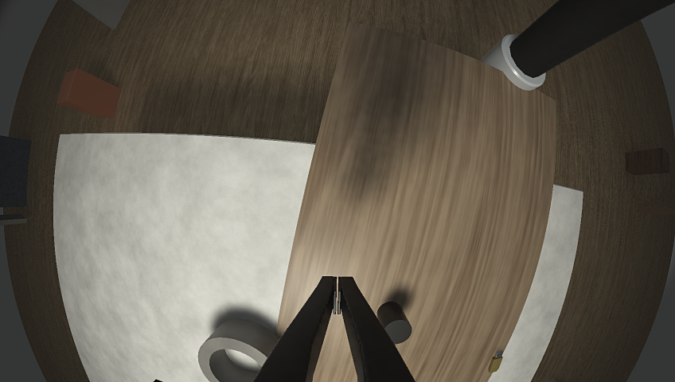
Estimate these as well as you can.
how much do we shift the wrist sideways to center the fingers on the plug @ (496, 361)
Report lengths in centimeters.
Roughly 24.1 cm to the right for the plug @ (496, 361).

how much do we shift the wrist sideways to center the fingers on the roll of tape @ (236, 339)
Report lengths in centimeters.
Roughly 11.1 cm to the left for the roll of tape @ (236, 339).

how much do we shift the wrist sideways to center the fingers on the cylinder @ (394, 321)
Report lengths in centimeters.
Roughly 5.7 cm to the right for the cylinder @ (394, 321).

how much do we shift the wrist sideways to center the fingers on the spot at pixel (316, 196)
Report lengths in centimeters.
Roughly 2.4 cm to the left for the spot at pixel (316, 196).

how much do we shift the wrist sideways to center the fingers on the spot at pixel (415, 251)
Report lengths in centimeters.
Roughly 8.9 cm to the right for the spot at pixel (415, 251).

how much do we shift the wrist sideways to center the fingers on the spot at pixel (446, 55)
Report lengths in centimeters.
Roughly 14.4 cm to the right for the spot at pixel (446, 55).

